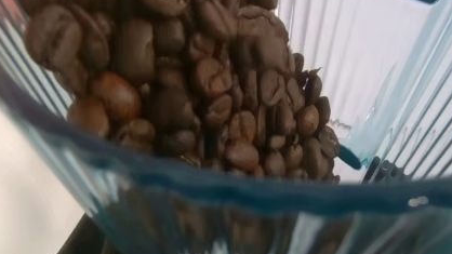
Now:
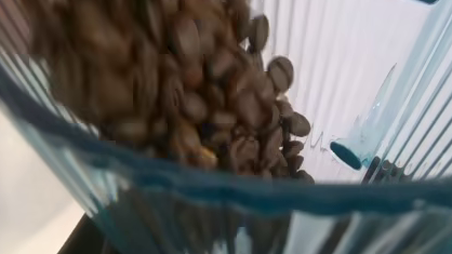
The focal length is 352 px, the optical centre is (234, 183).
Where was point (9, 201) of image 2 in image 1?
[51, 198]
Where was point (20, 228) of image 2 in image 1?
[64, 226]
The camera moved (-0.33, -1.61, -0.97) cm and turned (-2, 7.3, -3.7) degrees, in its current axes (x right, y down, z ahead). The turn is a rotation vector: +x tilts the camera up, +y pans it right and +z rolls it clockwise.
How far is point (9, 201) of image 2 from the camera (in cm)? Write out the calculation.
Match in image 1: (51, 198)
Lens distortion: small
Without the rotation = (51, 198) rotated by (2, -7.3, 3.7) degrees = (-11, 172)
Parallax in y = 172 - 201 = -29 px
Pixels from centre = 172 - 183 = -11 px
Depth = (focal length * move down - pixels from centre * move ahead) / parallax = (352 * (-1.61) - (-11) * (-0.97)) / (-29) = (-566.72 - 10.67) / (-29) = -577.39 / (-29) = 19.9 cm
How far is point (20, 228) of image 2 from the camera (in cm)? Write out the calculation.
Match in image 1: (64, 226)
Lens distortion: small
Without the rotation = (64, 226) rotated by (2, -7.3, 3.7) degrees = (3, 203)
Parallax in y = 203 - 228 = -25 px
Pixels from centre = 203 - 183 = 20 px
Depth = (focal length * move down - pixels from centre * move ahead) / parallax = (352 * (-1.61) - 20 * (-0.97)) / (-25) = (-566.72 - (-19.4)) / (-25) = -547.32 / (-25) = 21.9 cm
